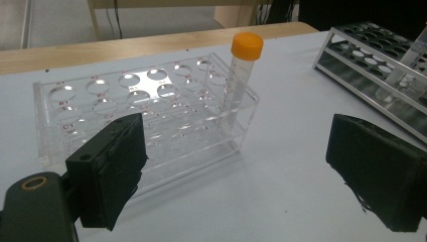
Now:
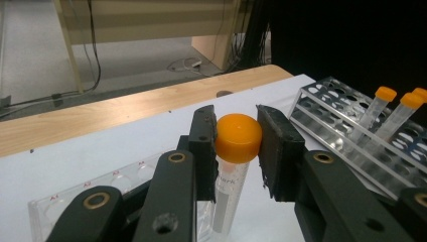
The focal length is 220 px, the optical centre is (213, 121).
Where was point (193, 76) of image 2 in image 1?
hidden
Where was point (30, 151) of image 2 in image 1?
[46, 71]
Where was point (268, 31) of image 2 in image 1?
[296, 4]
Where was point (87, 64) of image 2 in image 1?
[109, 32]
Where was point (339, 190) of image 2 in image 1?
on the gripper
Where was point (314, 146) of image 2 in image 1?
[342, 94]
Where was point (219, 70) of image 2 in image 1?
hidden
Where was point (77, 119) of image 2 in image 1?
[93, 52]
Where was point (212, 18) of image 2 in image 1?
out of view
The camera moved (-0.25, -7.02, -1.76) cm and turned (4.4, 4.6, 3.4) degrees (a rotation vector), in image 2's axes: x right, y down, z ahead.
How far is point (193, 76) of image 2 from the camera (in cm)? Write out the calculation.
In image 1: hidden, so can't triangulate
Depth ≈ 187.7 cm
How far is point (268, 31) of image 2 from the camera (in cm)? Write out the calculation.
In image 1: (296, 4)
Lens distortion: small
Corrected for the turn = (296, 4) rotated by (-4.4, -4.6, -3.4) degrees = (268, 24)
Parallax in y = 24 − 31 = -7 px, too small to triangulate
Depth ≈ 151.6 cm
